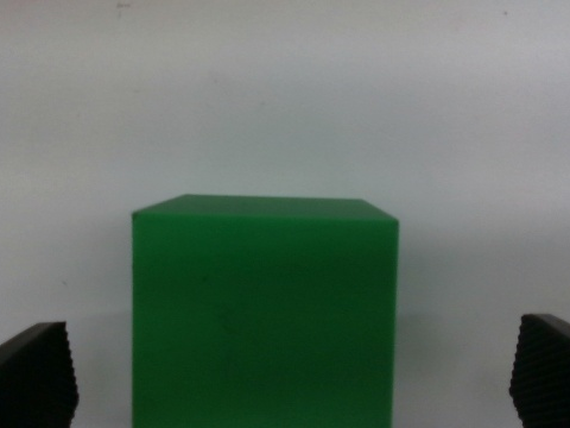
**Question:** If I'm looking through this camera, how far away is the green cube at (264, 310)? No need to be exact. If it isn't there, say absent.
**Answer:** 4 inches from the camera.

**Question:** Please report the distance between the lens and the point at (26, 225). No need to be exact.
**Answer:** It's about 6 inches away.

**Question:** Which of these is closer to the viewer: the point at (71, 407) or the point at (124, 184)?
**Answer:** The point at (71, 407), by the look of it.

